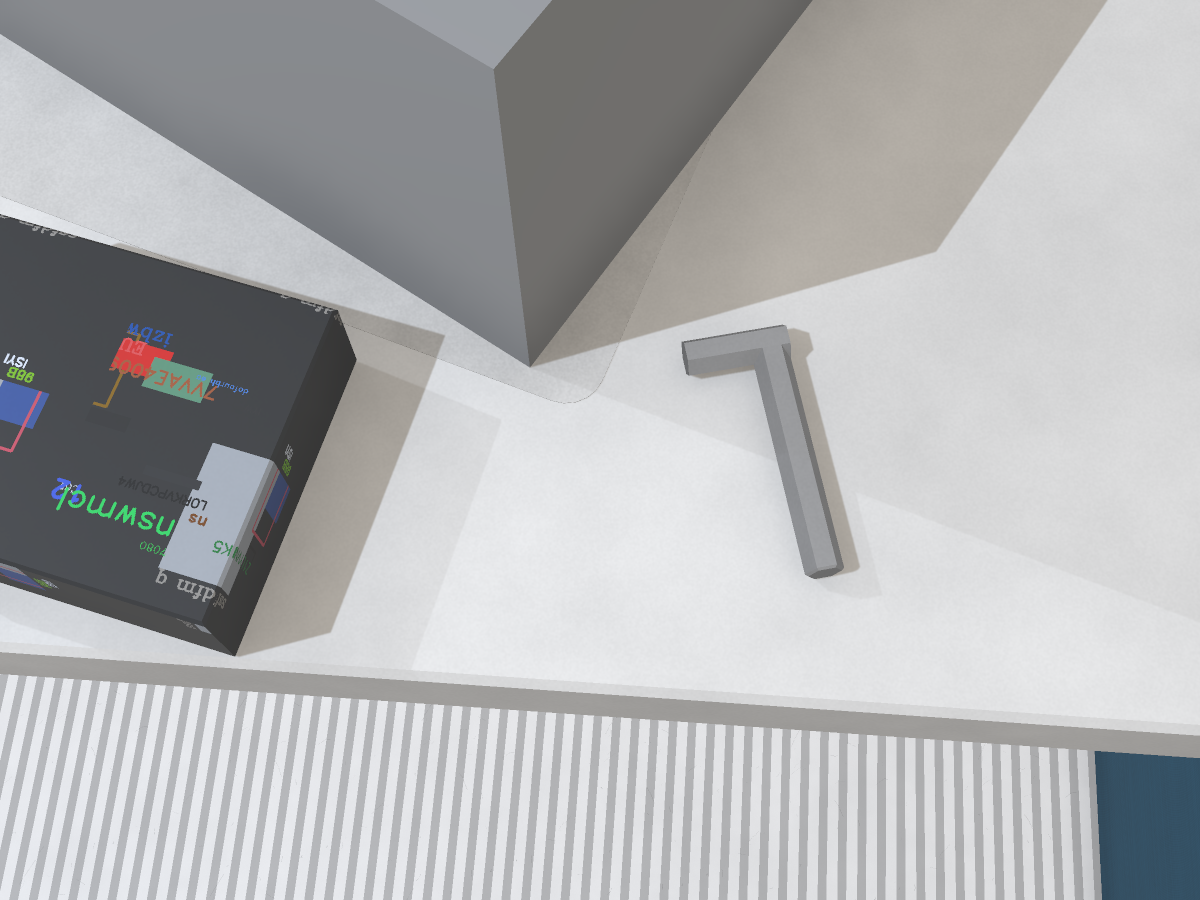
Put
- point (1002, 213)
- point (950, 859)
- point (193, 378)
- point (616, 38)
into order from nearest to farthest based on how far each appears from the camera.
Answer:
point (616, 38) → point (193, 378) → point (1002, 213) → point (950, 859)

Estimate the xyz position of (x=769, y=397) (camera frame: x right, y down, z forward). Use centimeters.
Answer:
(4.0, -1.2, 34.7)

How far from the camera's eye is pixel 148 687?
1.284 meters

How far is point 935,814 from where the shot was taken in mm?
1240

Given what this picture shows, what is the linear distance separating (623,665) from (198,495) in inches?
3.96

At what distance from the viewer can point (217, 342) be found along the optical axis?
0.328 meters

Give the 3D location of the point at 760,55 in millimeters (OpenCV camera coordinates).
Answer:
(42, -102, 381)

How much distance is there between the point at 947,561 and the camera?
13.32 inches

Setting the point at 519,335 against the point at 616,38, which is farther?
the point at 519,335

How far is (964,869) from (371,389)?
1.008 meters

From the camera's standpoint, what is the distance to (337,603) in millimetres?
336

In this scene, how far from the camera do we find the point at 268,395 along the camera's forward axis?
1.062 ft

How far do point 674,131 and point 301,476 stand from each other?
0.121 meters

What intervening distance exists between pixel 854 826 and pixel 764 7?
990 millimetres

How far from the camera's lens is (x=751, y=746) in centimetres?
126.2

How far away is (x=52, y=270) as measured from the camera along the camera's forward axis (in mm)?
335

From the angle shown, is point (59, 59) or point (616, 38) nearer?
point (616, 38)
